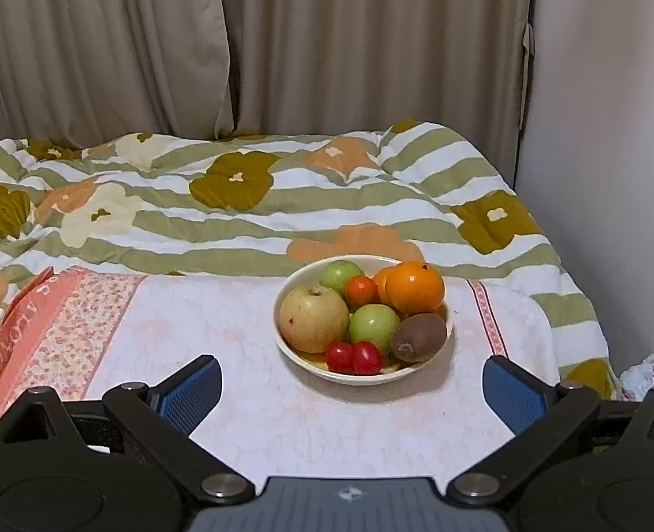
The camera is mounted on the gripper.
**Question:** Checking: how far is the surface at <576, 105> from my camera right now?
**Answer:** approximately 102.5 cm

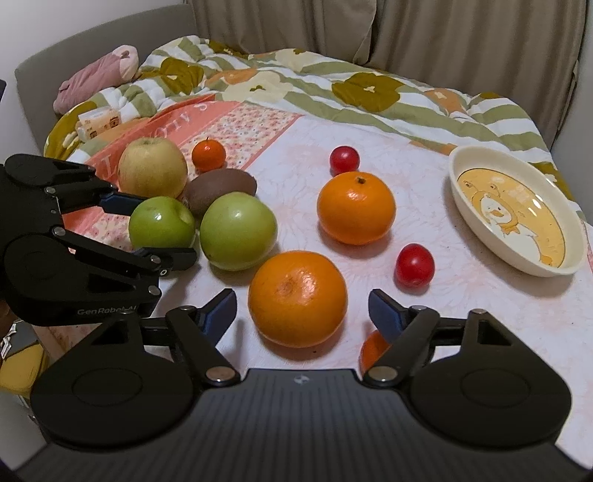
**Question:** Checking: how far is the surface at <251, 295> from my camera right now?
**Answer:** approximately 15.7 cm

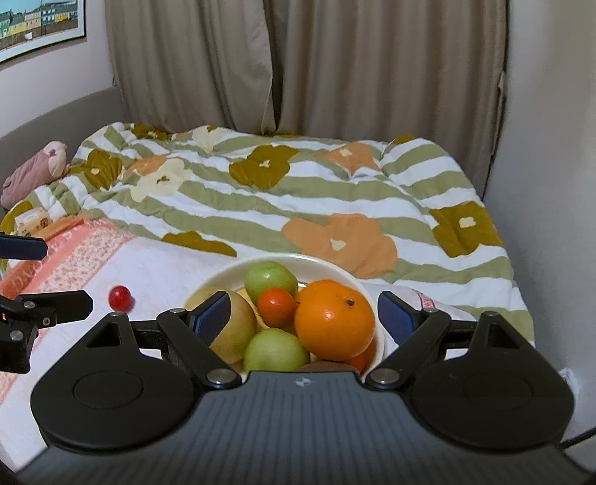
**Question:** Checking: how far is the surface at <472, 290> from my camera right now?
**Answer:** approximately 47.4 cm

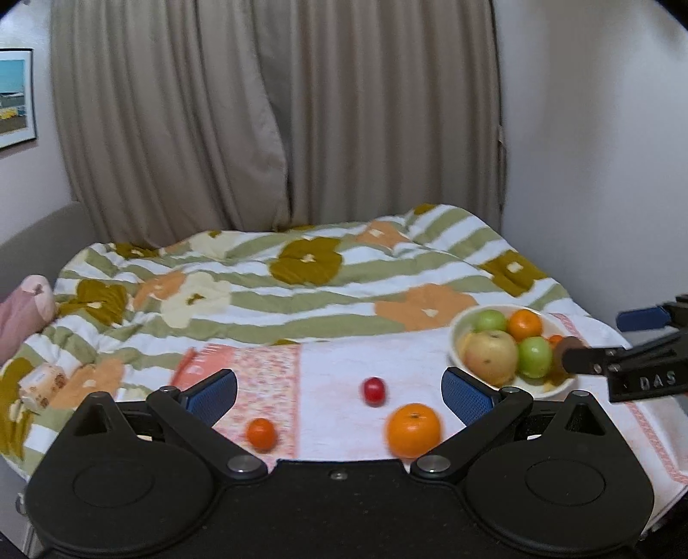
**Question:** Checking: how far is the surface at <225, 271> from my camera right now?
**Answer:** approximately 108.4 cm

